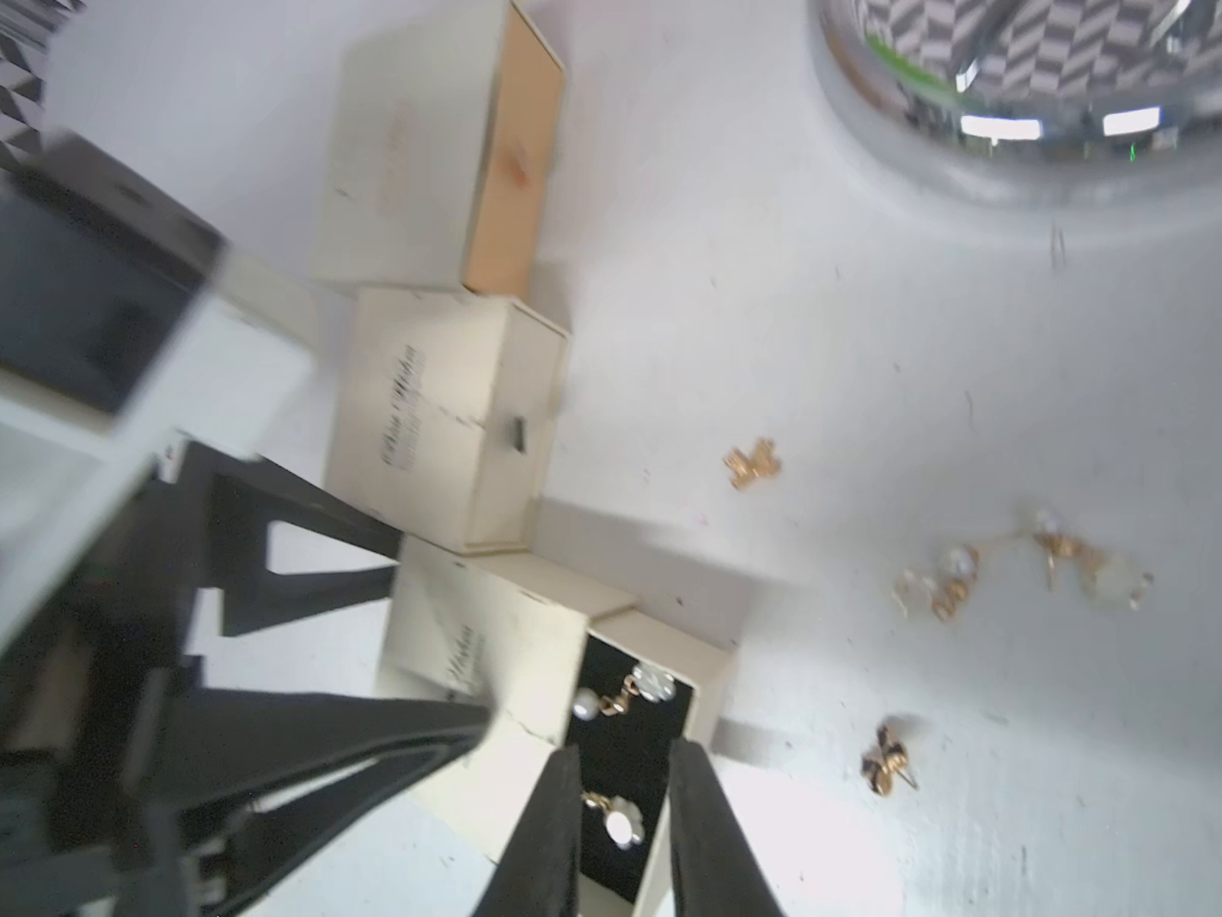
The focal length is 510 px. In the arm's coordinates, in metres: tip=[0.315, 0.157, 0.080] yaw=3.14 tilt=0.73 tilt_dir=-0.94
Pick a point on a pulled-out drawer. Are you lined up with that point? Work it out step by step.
Pulled-out drawer: at (686, 643)
Spot straight below the gripper: (689, 683)
Gap right in the image: about -0.002 m
Gap up in the image: about 0.009 m
Image right, in the arm's axes = (cos(yaw), sin(yaw)) = (cos(3.14), sin(3.14)) = (-1.000, 0.002)
Image up, in the arm's axes = (-sin(yaw), cos(yaw)) = (-0.002, -1.000)
Move = gap right * image right + gap up * image up = -0.002 * (-1.000, 0.002) + 0.009 * (-0.002, -1.000) = (0.002, -0.009) m
New position = tip + move = (0.315, 0.157) + (0.002, -0.009) = (0.317, 0.148) m
Length of the move = sqrt(0.002^2 + (-0.009)^2) = 0.009 m
Lined up (within 0.02 m)? 0.009 < 0.02, so yes
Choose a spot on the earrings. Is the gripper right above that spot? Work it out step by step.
Earrings: at (646, 686)
Spot straight below the gripper: (689, 683)
Gap right in the image: about -0.012 m
Gap up in the image: about -0.002 m
Image right, in the arm's axes = (cos(yaw), sin(yaw)) = (cos(3.14), sin(3.14)) = (-1.000, 0.002)
Image up, in the arm's axes = (-sin(yaw), cos(yaw)) = (-0.002, -1.000)
Move = gap right * image right + gap up * image up = -0.012 * (-1.000, 0.002) + (-0.002) * (-0.002, -1.000) = (0.012, 0.002) m
New position = tip + move = (0.315, 0.157) + (0.012, 0.002) = (0.327, 0.159) m
Length of the move = sqrt(0.012^2 + 0.002^2) = 0.012 m
Lined up (within 0.02 m)? 0.012 < 0.02, so yes
